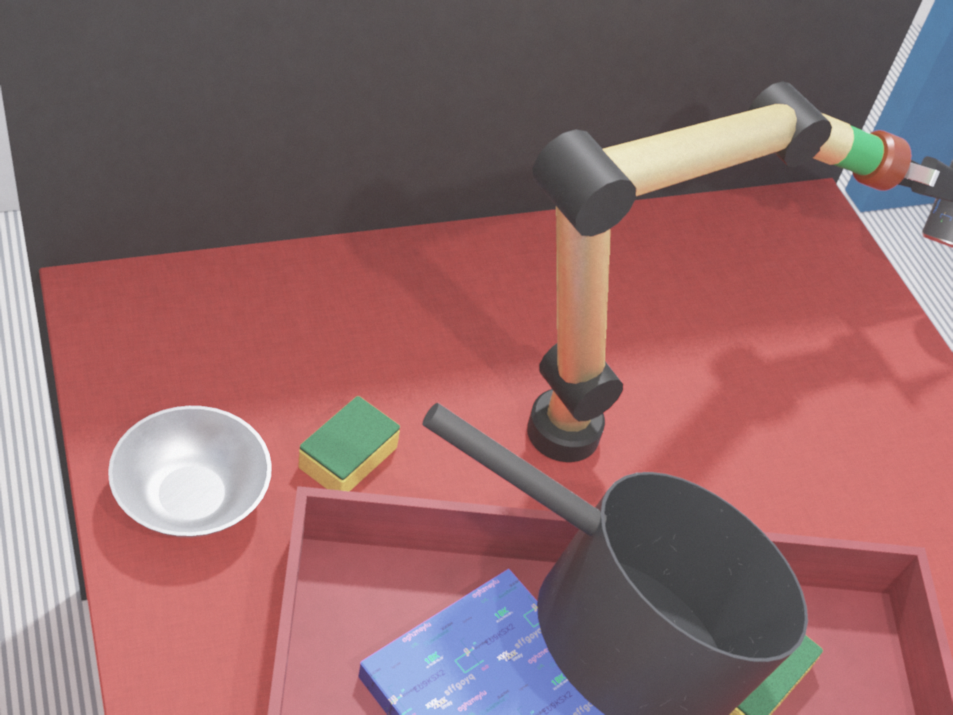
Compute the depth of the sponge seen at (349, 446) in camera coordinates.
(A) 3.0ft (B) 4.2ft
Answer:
(B)
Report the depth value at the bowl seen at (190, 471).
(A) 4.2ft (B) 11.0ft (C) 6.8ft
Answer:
(A)
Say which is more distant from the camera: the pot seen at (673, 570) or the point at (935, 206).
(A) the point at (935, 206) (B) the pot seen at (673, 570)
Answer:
(A)
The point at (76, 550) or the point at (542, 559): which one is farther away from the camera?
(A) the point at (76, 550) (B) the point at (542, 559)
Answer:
(A)
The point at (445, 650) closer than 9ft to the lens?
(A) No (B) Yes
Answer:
(B)
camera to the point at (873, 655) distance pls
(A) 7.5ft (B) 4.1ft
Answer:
(B)
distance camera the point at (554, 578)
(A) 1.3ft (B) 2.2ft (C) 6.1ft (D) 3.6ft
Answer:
(D)
